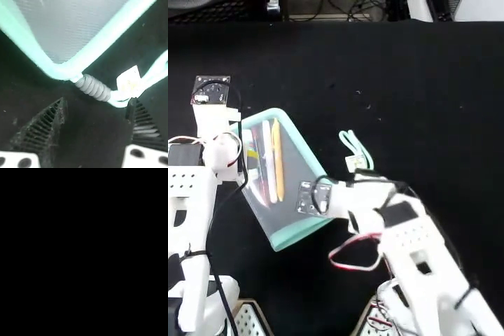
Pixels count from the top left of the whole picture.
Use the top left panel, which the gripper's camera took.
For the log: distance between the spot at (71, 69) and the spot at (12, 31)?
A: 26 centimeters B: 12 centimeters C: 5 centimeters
C

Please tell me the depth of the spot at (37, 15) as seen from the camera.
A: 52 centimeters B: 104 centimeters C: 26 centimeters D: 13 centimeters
D

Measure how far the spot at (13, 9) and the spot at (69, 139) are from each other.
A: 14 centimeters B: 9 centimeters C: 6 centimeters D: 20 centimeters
A

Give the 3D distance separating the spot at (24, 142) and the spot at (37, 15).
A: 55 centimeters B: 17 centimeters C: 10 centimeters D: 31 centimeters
C

